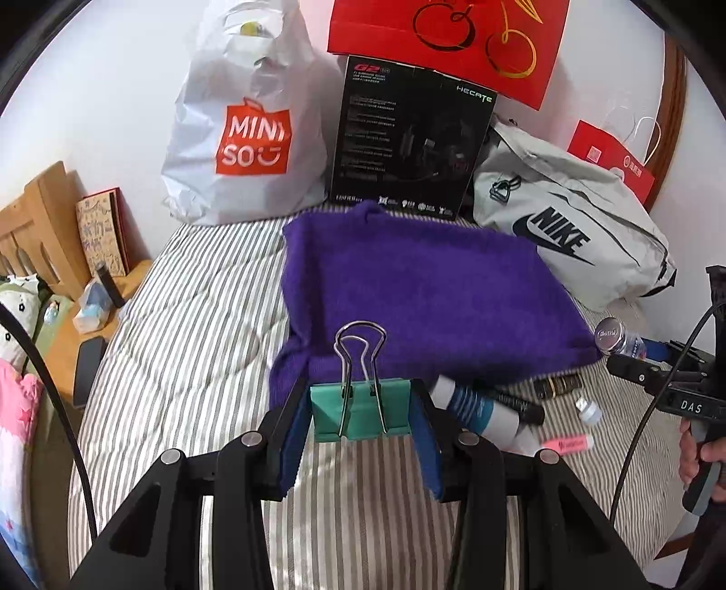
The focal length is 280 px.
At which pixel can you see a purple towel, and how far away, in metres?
[421,290], 0.295 metres

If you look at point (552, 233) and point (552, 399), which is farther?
point (552, 233)

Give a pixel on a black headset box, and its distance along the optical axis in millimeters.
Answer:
(408, 145), 332 millimeters

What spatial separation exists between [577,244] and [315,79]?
0.440m

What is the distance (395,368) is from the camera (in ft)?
0.643

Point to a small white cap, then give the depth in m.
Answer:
[587,410], 0.203 m

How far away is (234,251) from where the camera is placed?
1.018 feet

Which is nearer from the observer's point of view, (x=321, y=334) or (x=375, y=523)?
(x=375, y=523)

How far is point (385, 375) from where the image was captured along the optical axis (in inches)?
7.70

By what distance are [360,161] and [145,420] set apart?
0.397 meters

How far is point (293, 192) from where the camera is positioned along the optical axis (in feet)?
1.098

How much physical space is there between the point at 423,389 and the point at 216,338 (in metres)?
0.199

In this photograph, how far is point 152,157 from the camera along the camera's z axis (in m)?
0.367

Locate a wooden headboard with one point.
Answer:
(36, 226)

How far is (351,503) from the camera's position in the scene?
0.516 feet

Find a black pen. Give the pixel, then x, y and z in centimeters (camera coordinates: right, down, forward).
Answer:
(521, 406), at (14.5, 8.2, 20.9)

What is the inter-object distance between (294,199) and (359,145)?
0.117 metres

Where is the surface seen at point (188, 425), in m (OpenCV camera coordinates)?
(-0.132, 0.085, 0.174)

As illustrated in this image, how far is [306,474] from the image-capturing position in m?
0.167

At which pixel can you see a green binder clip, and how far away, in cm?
(360,410), 11.2 cm

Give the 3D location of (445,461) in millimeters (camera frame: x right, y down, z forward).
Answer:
(23, 39, 65)

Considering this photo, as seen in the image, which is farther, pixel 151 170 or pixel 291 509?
pixel 151 170

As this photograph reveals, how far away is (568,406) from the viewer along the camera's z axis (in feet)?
0.730
